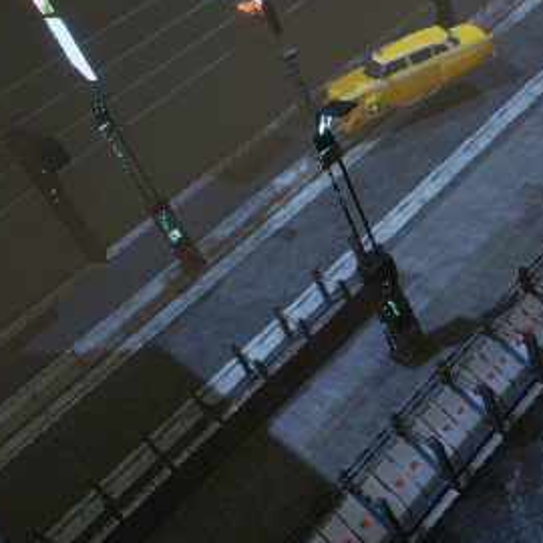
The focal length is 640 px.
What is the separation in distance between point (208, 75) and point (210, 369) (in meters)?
11.4

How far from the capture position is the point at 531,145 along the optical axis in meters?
16.2

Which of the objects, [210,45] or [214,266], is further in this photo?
[210,45]

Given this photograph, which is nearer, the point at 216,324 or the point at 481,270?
the point at 481,270

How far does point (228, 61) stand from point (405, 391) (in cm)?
1440

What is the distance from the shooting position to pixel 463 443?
1047 cm

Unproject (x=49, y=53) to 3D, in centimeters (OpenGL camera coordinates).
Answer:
(-660, 651, -1872)

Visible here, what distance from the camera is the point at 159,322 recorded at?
16955 mm

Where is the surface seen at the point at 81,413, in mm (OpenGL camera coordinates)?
(-4517, -3326, -15460)

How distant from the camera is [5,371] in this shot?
59.9 ft

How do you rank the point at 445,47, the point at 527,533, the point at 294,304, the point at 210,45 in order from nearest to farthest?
the point at 527,533
the point at 294,304
the point at 445,47
the point at 210,45

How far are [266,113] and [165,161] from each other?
14.7 feet

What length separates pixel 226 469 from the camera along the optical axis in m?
12.4

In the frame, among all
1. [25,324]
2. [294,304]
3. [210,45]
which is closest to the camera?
[294,304]

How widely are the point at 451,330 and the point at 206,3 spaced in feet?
46.8

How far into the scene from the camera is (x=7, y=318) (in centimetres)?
2024

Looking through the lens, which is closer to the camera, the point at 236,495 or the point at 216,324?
the point at 236,495

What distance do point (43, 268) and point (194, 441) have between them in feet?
34.0

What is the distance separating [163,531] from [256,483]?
74.5 inches

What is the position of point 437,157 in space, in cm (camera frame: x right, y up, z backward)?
(454, 315, -1751)

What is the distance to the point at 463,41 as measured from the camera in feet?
60.4

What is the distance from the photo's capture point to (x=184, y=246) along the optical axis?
57.5ft

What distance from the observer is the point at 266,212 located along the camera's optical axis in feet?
62.3
